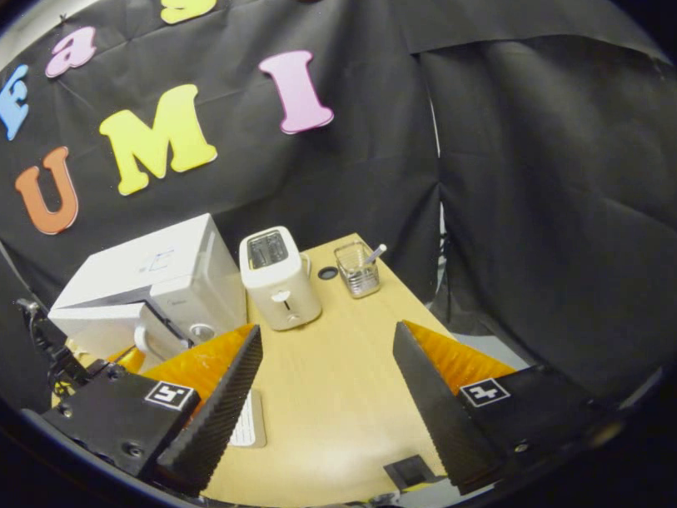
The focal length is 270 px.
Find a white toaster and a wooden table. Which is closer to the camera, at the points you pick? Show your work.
White toaster: at (276, 276), depth ≈ 47.7 cm
Wooden table: at (339, 418), depth ≈ 31.8 cm
Depths: 31.8 < 47.7
Answer: wooden table
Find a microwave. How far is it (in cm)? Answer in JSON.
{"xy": [160, 272], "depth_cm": 40.6}
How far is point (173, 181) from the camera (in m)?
0.751
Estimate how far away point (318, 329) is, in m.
0.520
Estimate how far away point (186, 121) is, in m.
0.698
